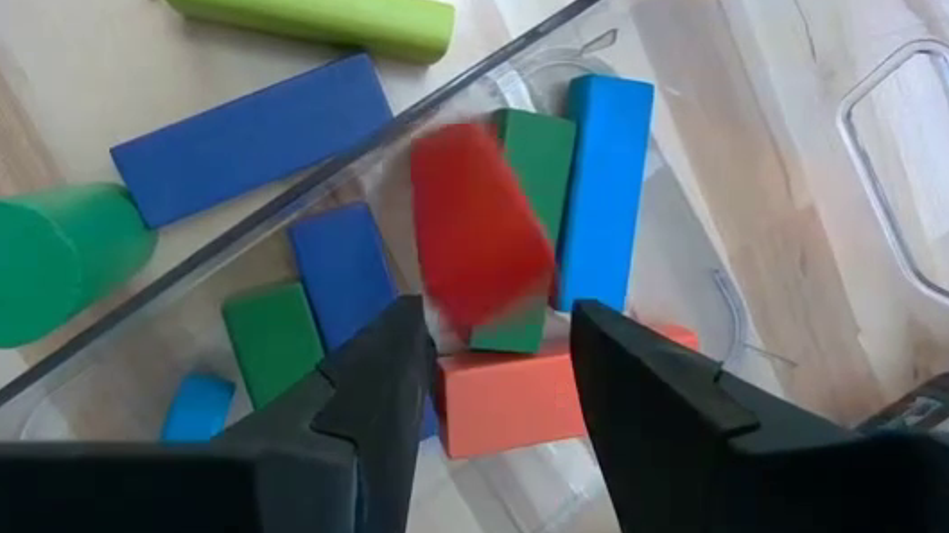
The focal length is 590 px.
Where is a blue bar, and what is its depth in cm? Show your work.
Location: (252, 137)
Opposite edges: (129, 190), (381, 91)
Size in pixels = √((381 - 129)² + (190 - 91)²) = 271 px
True size ≈ 7.4 cm
Depth = focal length · true size / size in pixels = 590 · 7.4 / 271 = 16.1 cm
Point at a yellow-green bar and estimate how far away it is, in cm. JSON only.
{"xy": [305, 2], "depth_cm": 15.3}
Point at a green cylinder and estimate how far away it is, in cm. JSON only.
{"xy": [18, 261], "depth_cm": 11.3}
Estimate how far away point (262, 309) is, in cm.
16.5
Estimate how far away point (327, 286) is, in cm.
16.7
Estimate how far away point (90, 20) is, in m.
0.163
